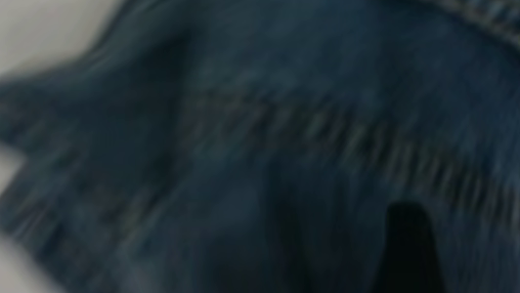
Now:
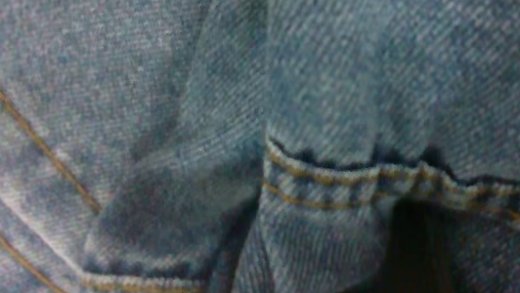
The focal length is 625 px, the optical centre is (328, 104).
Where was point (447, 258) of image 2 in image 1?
moved
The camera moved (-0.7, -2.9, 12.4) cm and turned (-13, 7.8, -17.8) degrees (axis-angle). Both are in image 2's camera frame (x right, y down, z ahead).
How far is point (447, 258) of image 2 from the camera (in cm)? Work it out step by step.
Match in image 1: it moved, so can't triangulate
Estimated depth ≈ 10.1 cm
